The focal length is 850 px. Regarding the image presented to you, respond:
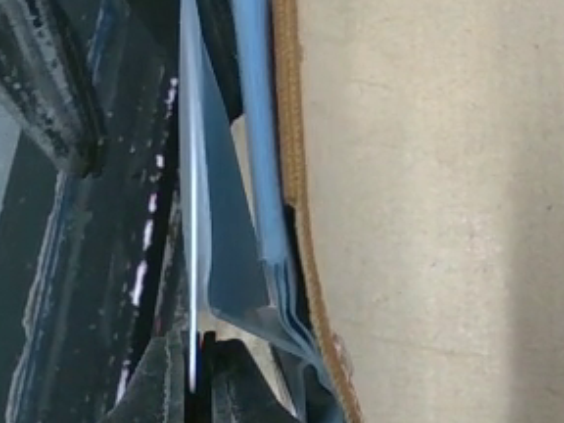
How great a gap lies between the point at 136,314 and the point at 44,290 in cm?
6.2

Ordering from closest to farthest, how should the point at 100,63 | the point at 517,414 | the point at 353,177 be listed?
the point at 517,414 → the point at 353,177 → the point at 100,63

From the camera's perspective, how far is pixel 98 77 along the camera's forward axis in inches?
16.81

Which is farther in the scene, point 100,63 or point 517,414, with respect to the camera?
point 100,63

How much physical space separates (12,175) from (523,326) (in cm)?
28.6

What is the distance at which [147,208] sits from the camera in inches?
14.53

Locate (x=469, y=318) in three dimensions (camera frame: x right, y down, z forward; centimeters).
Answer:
(5.6, 3.2, 26.4)

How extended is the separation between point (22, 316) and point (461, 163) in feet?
0.713

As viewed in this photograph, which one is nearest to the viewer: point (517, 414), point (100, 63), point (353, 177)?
point (517, 414)

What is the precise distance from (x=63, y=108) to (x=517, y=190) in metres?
0.165

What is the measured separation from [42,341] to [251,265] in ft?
0.915

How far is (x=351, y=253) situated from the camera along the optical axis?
0.979ft

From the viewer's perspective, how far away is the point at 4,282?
16.05 inches

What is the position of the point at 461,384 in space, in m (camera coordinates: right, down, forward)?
(0.052, 0.051, 0.258)

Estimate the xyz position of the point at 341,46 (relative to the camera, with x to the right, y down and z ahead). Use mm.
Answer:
(23, -66, 339)

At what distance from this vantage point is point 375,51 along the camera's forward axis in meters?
0.326

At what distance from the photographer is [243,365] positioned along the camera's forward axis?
12.2 cm

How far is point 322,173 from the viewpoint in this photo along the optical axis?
12.60 inches

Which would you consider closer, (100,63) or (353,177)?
(353,177)

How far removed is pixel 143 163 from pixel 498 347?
0.617ft

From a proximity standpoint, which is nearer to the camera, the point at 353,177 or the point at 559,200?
the point at 559,200

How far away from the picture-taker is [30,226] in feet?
1.347

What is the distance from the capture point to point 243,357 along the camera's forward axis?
0.125m
